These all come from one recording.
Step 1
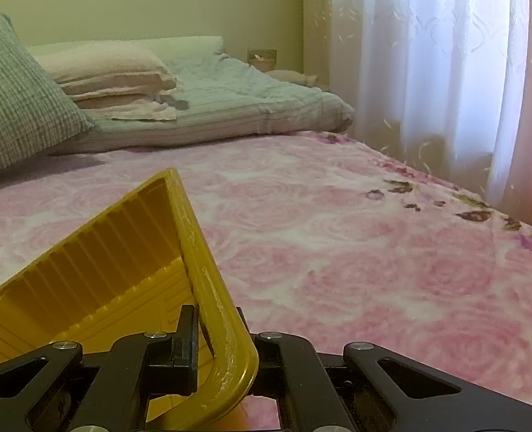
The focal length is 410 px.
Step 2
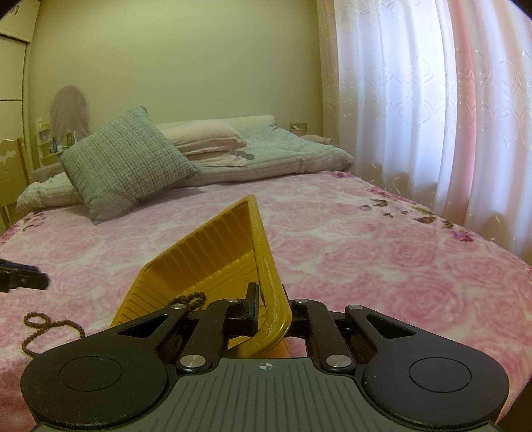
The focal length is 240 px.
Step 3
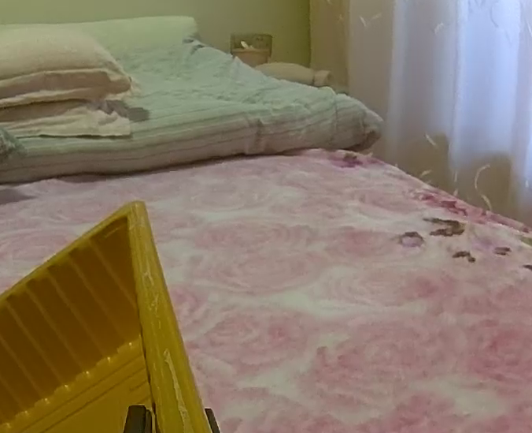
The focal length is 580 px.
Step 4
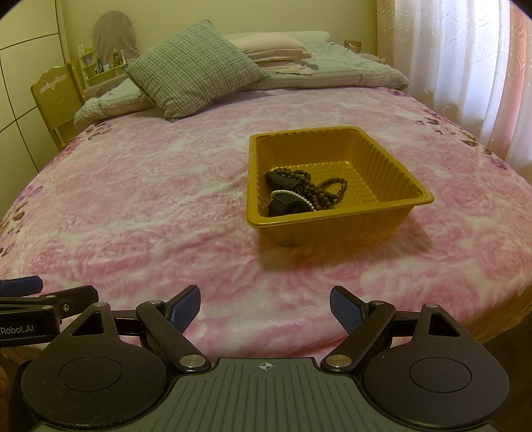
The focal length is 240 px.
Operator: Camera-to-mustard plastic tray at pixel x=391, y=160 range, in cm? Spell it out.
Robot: Thirty-one centimetres
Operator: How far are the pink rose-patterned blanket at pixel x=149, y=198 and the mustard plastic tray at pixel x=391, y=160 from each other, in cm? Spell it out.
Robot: Forty-one centimetres
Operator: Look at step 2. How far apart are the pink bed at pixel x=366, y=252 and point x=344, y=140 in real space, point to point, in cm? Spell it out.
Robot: One hundred sixty-five centimetres
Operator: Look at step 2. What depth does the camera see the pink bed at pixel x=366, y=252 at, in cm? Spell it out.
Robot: Forty-three centimetres
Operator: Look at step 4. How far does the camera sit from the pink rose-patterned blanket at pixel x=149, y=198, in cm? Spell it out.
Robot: Forty-one centimetres
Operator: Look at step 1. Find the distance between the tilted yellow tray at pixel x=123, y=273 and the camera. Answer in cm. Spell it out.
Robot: Thirty-four centimetres
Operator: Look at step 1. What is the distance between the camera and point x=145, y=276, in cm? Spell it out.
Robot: Thirty-four centimetres
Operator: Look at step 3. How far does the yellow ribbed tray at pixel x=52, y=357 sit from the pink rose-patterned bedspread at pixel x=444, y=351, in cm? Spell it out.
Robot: Thirty centimetres
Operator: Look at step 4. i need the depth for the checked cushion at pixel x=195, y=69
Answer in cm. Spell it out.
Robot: Seventy centimetres
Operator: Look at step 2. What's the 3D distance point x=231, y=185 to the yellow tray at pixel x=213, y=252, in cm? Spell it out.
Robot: Sixty-four centimetres
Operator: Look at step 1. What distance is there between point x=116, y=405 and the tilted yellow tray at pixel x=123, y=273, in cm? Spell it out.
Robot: Twenty-nine centimetres
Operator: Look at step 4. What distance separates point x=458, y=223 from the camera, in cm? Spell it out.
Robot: Twenty-nine centimetres
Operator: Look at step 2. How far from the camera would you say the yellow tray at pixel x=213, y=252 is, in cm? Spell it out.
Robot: Thirty-five centimetres
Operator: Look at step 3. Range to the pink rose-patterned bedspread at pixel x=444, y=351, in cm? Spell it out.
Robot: Forty-four centimetres
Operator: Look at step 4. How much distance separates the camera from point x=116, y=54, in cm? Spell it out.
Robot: One hundred forty-nine centimetres
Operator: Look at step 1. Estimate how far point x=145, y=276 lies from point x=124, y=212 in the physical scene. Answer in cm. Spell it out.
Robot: Six centimetres
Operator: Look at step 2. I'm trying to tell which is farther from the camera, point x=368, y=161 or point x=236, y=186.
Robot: Point x=368, y=161
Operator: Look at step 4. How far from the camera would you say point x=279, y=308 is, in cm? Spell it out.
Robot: Twenty-three centimetres
